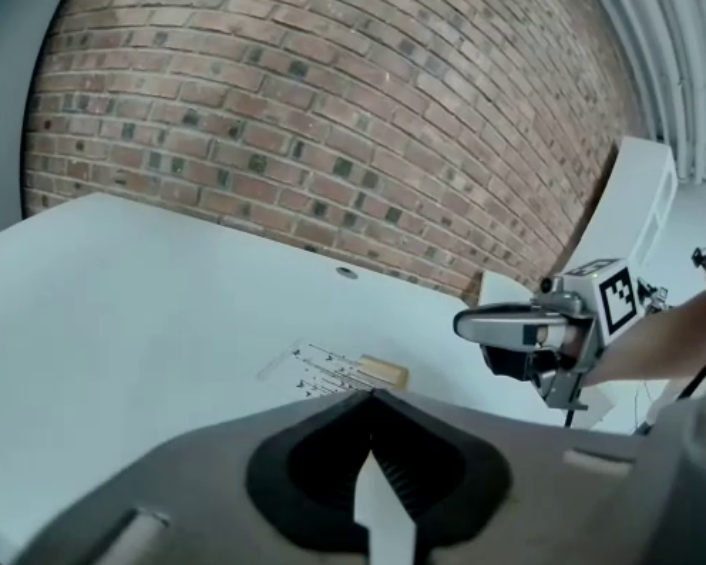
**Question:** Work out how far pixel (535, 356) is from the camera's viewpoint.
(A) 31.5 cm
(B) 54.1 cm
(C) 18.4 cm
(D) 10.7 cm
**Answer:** C

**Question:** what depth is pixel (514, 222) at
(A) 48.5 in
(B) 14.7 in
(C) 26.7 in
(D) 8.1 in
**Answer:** C

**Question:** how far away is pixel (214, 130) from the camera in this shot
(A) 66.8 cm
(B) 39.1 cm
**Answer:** B

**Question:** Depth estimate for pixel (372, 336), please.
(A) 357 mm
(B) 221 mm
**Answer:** A

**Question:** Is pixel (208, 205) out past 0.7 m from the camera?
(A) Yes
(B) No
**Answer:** B

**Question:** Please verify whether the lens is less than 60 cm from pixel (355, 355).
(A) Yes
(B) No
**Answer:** A

